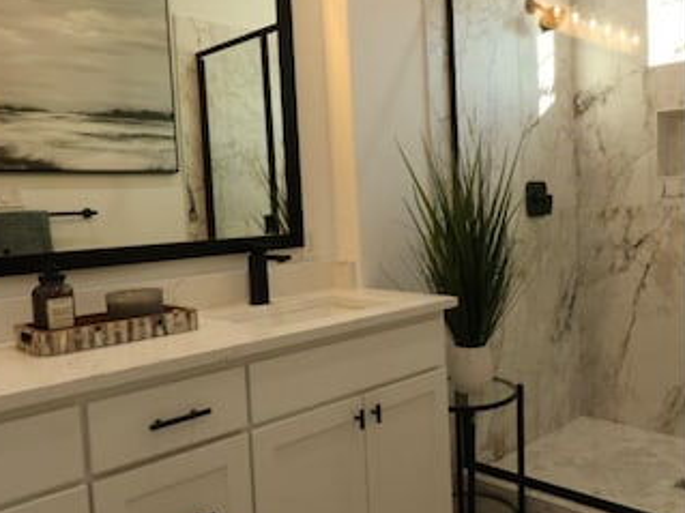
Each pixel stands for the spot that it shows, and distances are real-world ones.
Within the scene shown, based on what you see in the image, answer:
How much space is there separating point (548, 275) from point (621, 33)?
3.78 feet

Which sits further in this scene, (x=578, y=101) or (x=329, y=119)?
(x=578, y=101)

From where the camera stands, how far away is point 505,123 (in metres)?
2.68

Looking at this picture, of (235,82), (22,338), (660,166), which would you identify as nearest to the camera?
(22,338)

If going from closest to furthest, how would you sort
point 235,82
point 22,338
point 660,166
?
point 22,338, point 235,82, point 660,166

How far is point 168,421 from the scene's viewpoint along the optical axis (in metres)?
1.40

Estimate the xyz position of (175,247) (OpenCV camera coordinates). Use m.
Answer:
(-0.46, -0.03, 1.97)

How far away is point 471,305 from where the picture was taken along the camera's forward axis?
2151 mm

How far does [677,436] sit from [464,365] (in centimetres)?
125

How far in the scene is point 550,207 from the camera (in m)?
2.86

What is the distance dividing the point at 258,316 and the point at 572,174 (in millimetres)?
1756

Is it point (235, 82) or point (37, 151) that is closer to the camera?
point (37, 151)

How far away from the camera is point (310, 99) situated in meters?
2.24

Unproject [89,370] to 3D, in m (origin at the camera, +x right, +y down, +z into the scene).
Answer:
(-0.47, 0.21, 1.34)

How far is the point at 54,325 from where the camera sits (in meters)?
1.59

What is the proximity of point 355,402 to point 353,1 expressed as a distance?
4.38ft

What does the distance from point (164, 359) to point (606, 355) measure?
2.27 meters

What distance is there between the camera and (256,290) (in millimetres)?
2076

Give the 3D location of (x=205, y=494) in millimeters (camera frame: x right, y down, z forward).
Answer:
(-278, 503, 1464)

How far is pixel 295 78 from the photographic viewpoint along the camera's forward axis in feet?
7.20

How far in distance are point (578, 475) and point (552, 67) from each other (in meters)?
1.78

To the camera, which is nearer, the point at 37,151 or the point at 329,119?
the point at 37,151

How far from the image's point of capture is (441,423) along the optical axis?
75.6 inches
